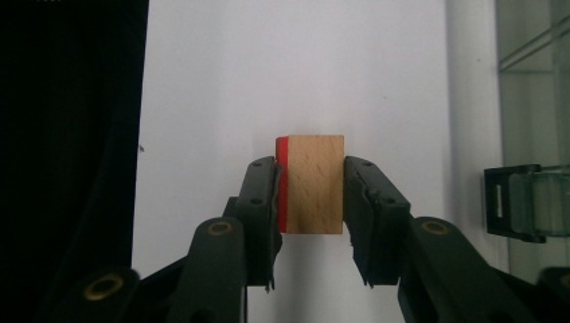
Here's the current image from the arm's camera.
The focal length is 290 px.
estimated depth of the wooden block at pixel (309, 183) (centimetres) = 9.2
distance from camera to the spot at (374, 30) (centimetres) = 13.6
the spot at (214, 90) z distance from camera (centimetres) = 13.8
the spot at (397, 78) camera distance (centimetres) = 13.4
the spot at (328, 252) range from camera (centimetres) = 12.8
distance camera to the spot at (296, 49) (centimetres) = 13.7
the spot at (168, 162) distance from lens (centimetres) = 13.6
